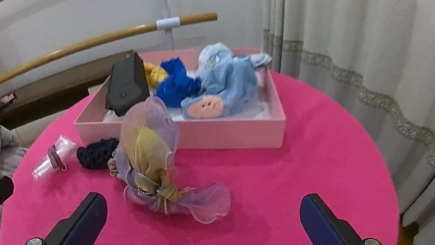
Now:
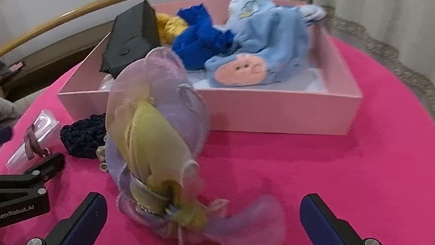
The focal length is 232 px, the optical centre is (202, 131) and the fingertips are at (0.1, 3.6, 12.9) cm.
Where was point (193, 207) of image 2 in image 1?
[173, 186]
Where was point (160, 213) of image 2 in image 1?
[153, 193]
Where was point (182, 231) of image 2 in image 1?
[166, 203]
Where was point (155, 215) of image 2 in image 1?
[149, 195]
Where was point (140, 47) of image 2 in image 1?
[134, 91]
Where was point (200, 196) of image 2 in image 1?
[177, 183]
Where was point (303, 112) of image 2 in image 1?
[245, 133]
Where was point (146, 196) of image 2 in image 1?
[145, 182]
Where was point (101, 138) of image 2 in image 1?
[109, 154]
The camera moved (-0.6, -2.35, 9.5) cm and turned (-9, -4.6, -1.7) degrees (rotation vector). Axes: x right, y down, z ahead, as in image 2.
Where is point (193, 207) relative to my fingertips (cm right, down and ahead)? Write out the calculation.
Same point in image 1: (173, 186)
Lens distortion: small
Corrected for the turn = (173, 186) rotated by (9, 4.6, 1.7) degrees = (191, 148)
Disparity in y = 148 - 207 = -59 px
Pixels from centre = 148 - 131 = 17 px
Depth = (focal length * move down - pixels from centre * move ahead) / disparity = (232 * (-2.35) - 17 * 9.5) / (-59) = (-545.2 - 161.5) / (-59) = -706.7 / (-59) = 12.0 cm
Right of the camera ≈ -0.5 cm
Down from the camera ≈ 4.1 cm
From the fingertips = (right, down, depth) - fingertips = (-0.5, 4.1, 12.0) - (0.1, 3.6, 12.9) = (-0.6, 0.5, -0.9) cm
Between the fingers? yes
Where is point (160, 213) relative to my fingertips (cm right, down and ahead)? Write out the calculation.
Same point in image 1: (153, 193)
Lens distortion: small
Corrected for the turn = (153, 193) rotated by (9, 4.6, 1.7) degrees = (172, 154)
Disparity in y = 154 - 213 = -59 px
Pixels from centre = 154 - 131 = 23 px
Depth = (focal length * move down - pixels from centre * move ahead) / disparity = (232 * (-2.35) - 23 * 9.5) / (-59) = (-545.2 - 218.5) / (-59) = -763.7 / (-59) = 12.9 cm
Right of the camera ≈ -2.5 cm
Down from the camera ≈ 4.9 cm
From the fingertips = (right, down, depth) - fingertips = (-2.5, 4.9, 12.9) - (0.1, 3.6, 12.9) = (-2.6, 1.3, 0.0) cm
Between the fingers? maybe
